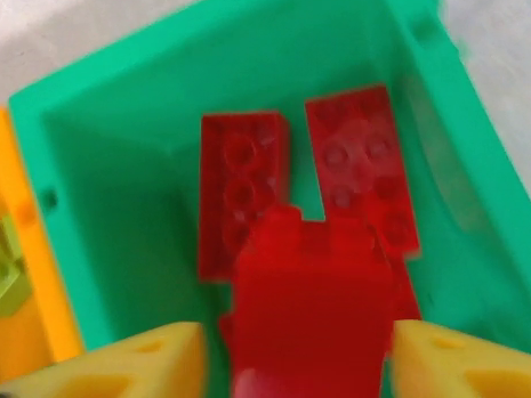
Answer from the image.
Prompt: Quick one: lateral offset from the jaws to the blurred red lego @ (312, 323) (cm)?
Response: right 0.3 cm

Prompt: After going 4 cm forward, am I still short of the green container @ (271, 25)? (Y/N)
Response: Y

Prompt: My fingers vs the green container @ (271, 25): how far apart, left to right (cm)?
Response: left 0.7 cm

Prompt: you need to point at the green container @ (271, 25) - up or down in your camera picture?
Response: up

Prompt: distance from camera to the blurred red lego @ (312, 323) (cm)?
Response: 9.2 cm

